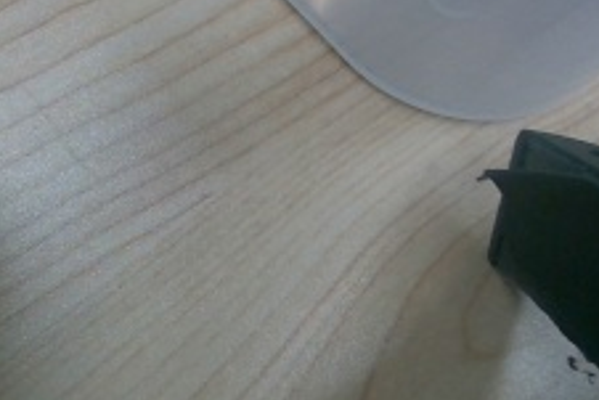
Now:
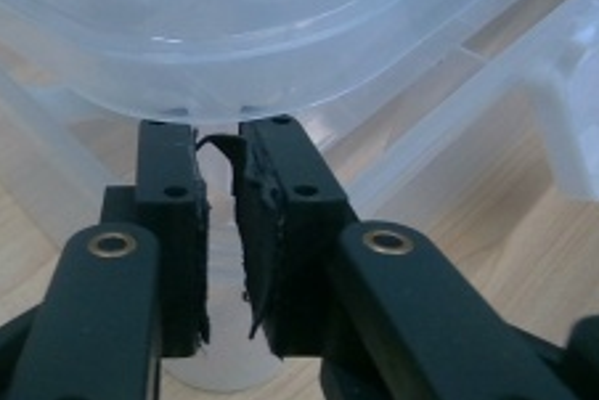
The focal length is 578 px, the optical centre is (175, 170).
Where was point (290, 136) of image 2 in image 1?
on the gripper
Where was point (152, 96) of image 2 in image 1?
moved
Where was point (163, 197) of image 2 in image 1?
on the gripper
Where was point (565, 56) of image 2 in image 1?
out of view
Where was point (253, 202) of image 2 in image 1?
on the gripper
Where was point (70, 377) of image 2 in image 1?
on the gripper
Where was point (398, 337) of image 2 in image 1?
on the gripper
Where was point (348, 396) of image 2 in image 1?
on the gripper
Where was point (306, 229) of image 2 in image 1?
on the gripper
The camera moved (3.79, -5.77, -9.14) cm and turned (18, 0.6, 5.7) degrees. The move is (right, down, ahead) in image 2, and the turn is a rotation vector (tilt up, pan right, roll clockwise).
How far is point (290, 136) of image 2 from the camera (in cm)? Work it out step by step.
In image 1: it moves with the camera, so can't triangulate
Depth ≈ 10.4 cm
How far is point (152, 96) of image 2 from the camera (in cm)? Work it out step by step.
In image 1: it moved, so can't triangulate
Depth ≈ 11.1 cm
